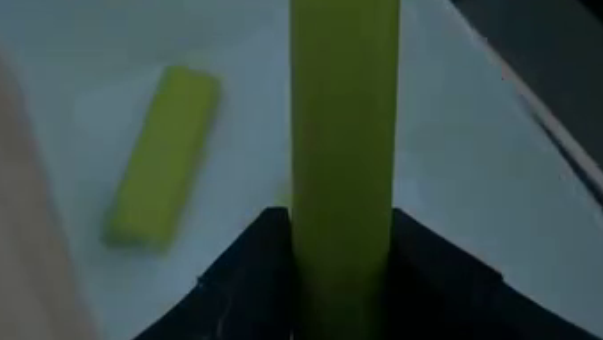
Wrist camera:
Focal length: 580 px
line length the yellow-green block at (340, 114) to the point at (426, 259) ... 2.4 cm
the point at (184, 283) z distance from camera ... 21.9 cm
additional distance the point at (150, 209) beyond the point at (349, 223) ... 12.8 cm
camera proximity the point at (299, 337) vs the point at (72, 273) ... the point at (299, 337)
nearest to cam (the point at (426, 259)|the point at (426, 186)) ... the point at (426, 259)
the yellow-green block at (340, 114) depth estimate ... 8.1 cm
